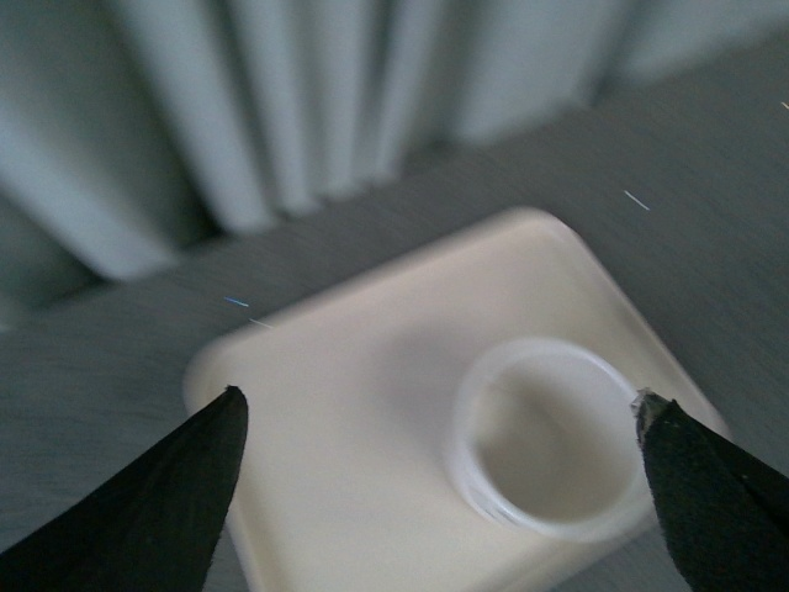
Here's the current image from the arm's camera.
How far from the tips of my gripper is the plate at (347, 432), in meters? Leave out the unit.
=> 0.249
